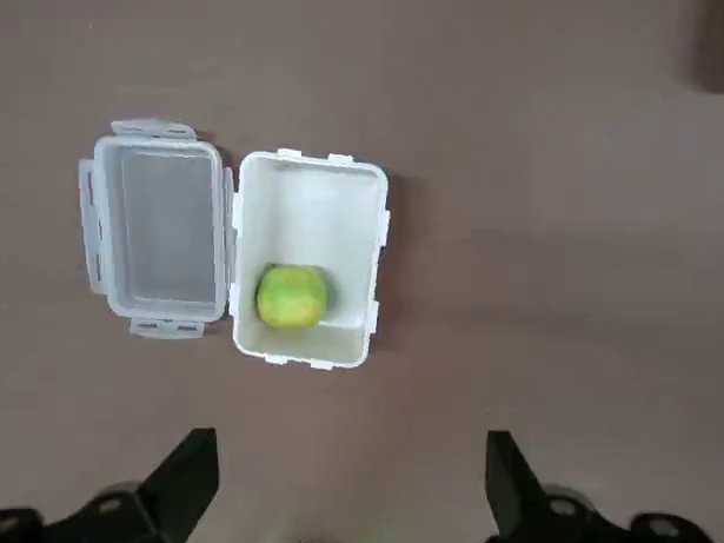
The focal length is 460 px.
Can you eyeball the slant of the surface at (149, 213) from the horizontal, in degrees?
2°

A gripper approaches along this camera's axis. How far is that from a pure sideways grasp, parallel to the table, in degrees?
78°

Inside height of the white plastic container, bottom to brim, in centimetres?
9.7 centimetres

